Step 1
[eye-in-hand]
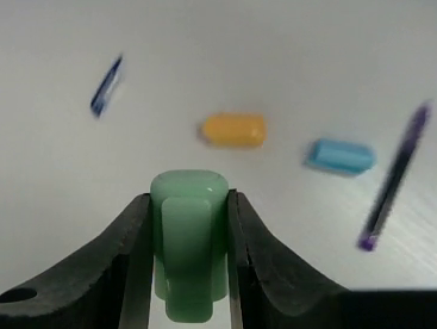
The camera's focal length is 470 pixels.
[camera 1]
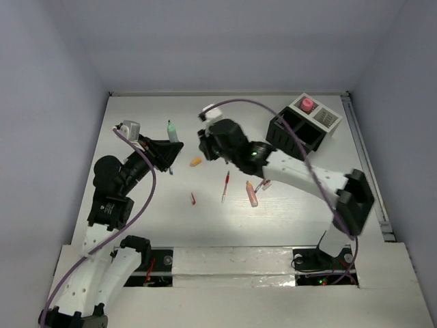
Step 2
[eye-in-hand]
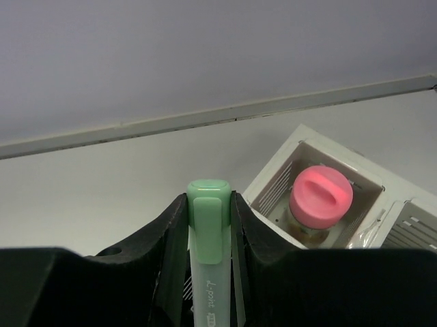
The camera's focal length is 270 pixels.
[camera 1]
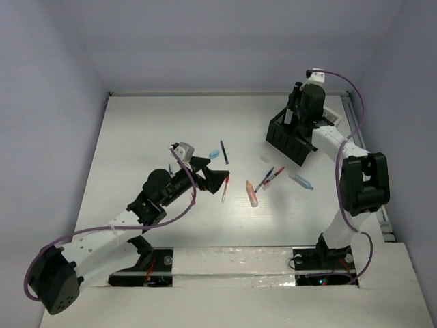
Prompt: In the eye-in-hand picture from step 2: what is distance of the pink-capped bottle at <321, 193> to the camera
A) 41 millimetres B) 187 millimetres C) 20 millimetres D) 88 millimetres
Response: B)

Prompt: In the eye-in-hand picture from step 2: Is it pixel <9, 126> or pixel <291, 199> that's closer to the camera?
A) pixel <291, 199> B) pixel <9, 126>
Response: A)

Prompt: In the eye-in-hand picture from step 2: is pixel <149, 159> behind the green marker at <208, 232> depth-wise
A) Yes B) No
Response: A)

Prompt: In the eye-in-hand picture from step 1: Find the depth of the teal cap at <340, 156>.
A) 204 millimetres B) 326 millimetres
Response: B)

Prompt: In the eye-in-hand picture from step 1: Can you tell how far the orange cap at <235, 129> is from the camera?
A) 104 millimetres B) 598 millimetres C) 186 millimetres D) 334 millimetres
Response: D)

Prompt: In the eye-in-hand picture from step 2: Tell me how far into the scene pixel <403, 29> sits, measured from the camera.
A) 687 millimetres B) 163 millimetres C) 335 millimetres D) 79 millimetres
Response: C)

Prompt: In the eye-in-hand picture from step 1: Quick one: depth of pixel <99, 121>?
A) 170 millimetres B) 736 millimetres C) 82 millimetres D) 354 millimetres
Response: D)

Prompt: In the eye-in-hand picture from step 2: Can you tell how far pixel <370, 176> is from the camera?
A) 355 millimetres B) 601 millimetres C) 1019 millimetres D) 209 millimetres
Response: D)

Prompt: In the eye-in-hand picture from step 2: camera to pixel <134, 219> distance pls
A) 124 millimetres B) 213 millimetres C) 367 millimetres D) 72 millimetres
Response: C)

